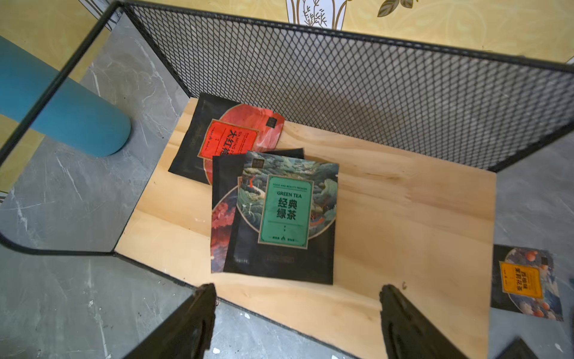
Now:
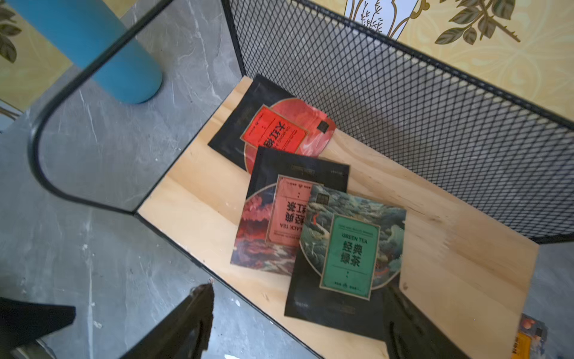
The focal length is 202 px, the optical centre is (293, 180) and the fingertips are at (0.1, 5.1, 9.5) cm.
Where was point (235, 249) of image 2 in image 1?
[212, 258]
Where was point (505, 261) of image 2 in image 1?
[468, 197]
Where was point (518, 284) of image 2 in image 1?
[485, 216]
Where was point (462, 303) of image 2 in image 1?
[434, 248]
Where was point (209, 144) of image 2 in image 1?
[170, 170]
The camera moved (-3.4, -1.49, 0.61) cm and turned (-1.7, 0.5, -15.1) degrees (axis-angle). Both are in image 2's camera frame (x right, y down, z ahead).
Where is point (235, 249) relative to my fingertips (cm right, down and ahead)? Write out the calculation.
Same point in image 1: (212, 258)
Lens distortion: small
Without the rotation = (212, 258) rotated by (1.7, -0.5, 15.1) degrees = (194, 228)
Disparity in x = 194 − 235 = -41 px
Pixels from centre = 194 − 293 = -99 px
Depth = (focal length × move right − pixels from centre × move ahead) ÷ disparity = (202 × (-3.4) − (-99) × 0.61) ÷ (-41) = (-686.8 − (-60.39)) ÷ (-41) = -626.41 ÷ (-41) = 15.3 cm
Right of the camera ≈ -4.4 cm
Down from the camera ≈ 4.8 cm
From the fingertips = (right, down, depth) − fingertips = (-4.4, 4.8, 15.3) − (0.1, 5.1, 9.5) = (-4.5, -0.3, 5.8) cm
If I closed now, would that point be between the fingertips? no
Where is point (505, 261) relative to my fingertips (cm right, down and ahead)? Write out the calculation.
Same point in image 1: (468, 197)
Lens distortion: small
Without the rotation = (468, 197) rotated by (1.7, -0.5, 15.1) degrees = (455, 235)
Disparity in x = 455 − 505 = -50 px
Pixels from centre = 455 − 293 = 162 px
Depth = (focal length × move right − pixels from centre × move ahead) ÷ disparity = (202 × (-3.4) − 162 × 0.61) ÷ (-50) = (-686.8 − 98.82) ÷ (-50) = -785.62 ÷ (-50) = 15.7 cm
Right of the camera ≈ 16.6 cm
Down from the camera ≈ 5.9 cm
From the fingertips = (right, down, depth) − fingertips = (16.6, 5.9, 15.7) − (0.1, 5.1, 9.5) = (16.5, 0.8, 6.2) cm
If I closed now, would that point be between the fingertips? no
